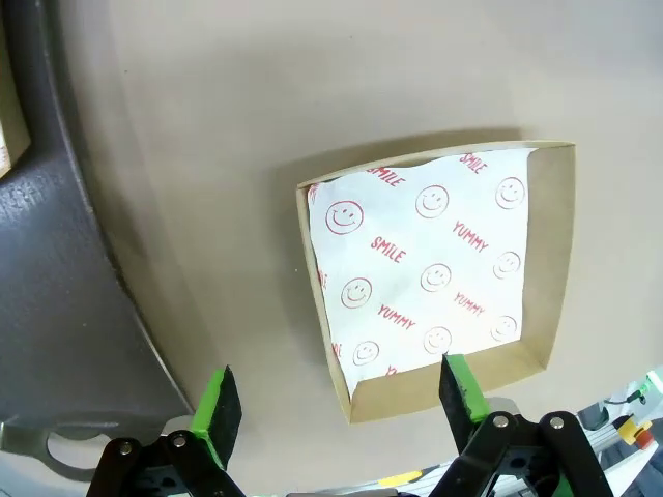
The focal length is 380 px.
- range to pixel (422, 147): 16.9cm
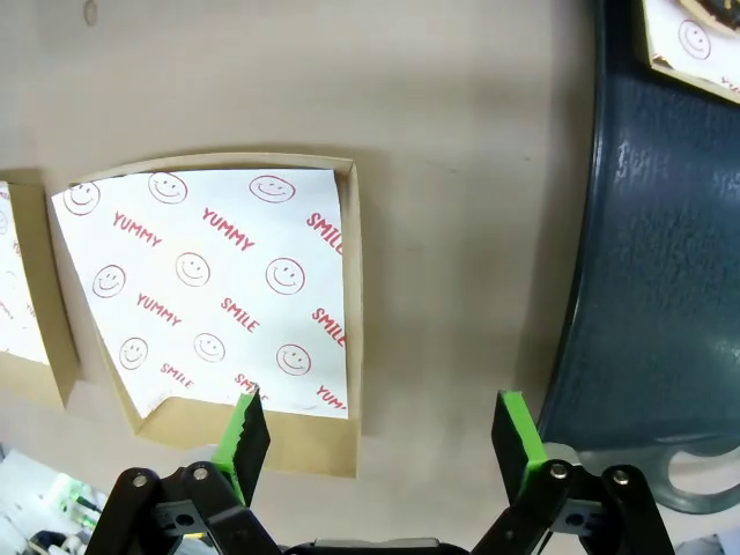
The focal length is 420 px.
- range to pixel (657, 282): 15.7cm
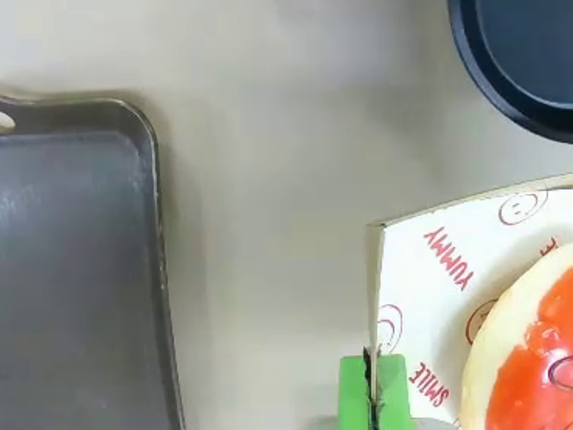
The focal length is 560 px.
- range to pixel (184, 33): 31.7cm
